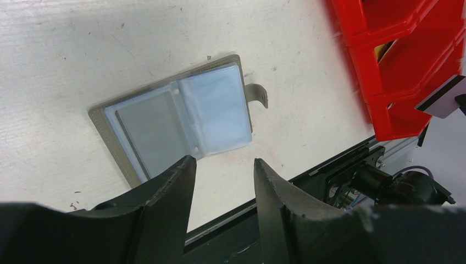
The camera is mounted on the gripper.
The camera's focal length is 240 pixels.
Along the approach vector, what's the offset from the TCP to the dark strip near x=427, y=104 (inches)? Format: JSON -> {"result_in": 8}
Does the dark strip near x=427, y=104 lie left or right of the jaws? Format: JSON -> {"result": "right"}
